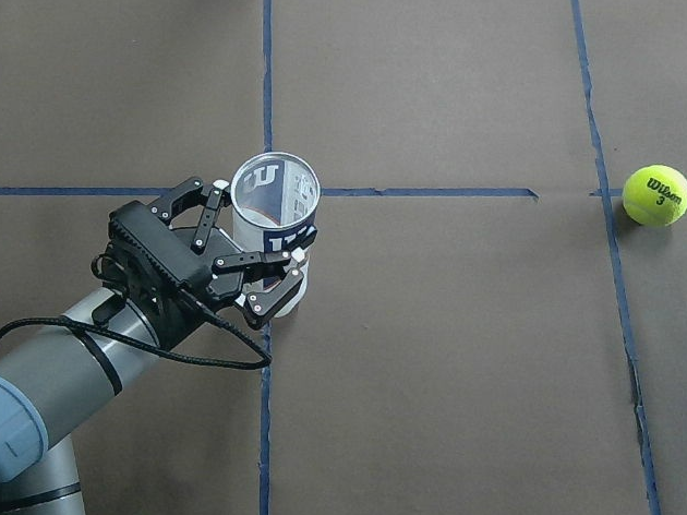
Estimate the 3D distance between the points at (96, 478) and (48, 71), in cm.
50.4
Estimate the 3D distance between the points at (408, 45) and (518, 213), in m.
0.263
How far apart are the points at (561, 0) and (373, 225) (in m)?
0.411
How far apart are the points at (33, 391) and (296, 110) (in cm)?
53.2
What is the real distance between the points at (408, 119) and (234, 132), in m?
0.213
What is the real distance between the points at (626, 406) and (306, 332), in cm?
34.9
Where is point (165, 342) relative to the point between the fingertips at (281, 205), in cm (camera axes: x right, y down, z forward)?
-9.0, 11.6, -9.7
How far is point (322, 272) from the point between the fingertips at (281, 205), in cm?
18.6
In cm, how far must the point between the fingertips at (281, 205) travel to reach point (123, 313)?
19.1
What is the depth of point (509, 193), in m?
0.899
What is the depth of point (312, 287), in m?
0.856
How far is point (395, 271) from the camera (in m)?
0.861
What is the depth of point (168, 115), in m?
0.934
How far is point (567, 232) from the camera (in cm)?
88.4
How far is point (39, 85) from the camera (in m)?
0.944
